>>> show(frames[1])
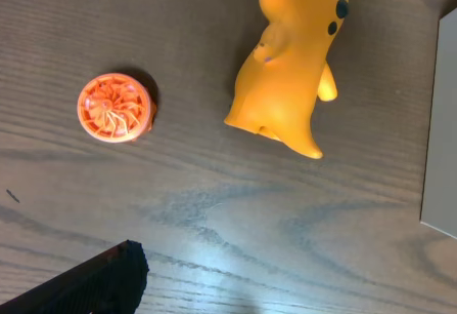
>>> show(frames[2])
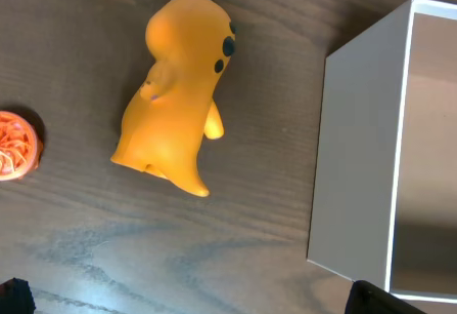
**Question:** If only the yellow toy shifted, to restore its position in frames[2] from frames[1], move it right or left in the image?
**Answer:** Left.

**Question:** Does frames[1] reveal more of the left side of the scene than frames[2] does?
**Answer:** Yes.

